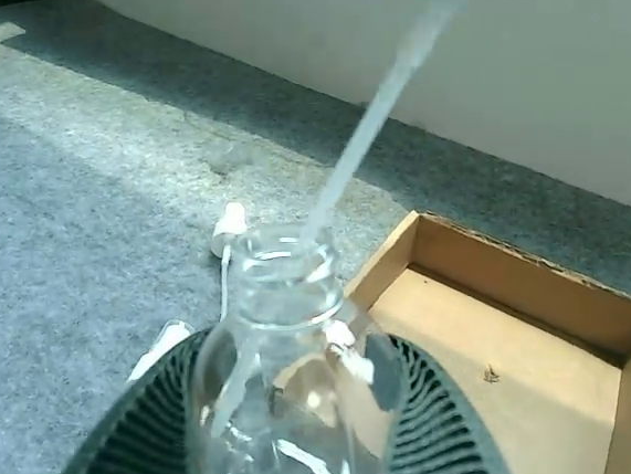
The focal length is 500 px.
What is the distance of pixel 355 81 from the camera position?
1.621 feet

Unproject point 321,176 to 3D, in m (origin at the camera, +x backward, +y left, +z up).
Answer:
(-0.405, -0.005, 0.049)

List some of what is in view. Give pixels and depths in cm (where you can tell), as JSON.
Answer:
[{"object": "box", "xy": [507, 332], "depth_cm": 29.4}, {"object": "tube", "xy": [380, 101]}, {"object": "clear bottle", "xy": [287, 355]}, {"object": "carpet", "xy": [176, 216], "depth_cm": 35.2}]

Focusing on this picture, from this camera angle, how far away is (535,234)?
37.0cm

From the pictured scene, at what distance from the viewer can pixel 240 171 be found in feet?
1.311

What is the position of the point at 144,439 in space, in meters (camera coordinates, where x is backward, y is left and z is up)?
(-0.084, 0.029, -0.034)

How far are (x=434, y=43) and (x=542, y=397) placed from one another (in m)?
0.305

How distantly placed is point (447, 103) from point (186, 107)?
24.1cm

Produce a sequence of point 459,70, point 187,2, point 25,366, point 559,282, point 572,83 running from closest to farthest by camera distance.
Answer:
point 25,366 → point 559,282 → point 572,83 → point 459,70 → point 187,2

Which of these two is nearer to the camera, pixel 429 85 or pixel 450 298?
pixel 450 298

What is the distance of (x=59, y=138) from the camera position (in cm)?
41.2

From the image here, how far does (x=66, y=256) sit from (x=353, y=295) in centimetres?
18.3

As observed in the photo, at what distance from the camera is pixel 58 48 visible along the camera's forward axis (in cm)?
54.0

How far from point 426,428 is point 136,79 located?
19.59 inches

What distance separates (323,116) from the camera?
0.480 m

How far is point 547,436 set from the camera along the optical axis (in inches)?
9.63

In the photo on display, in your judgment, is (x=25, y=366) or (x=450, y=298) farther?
(x=450, y=298)

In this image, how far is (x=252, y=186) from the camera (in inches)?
15.21
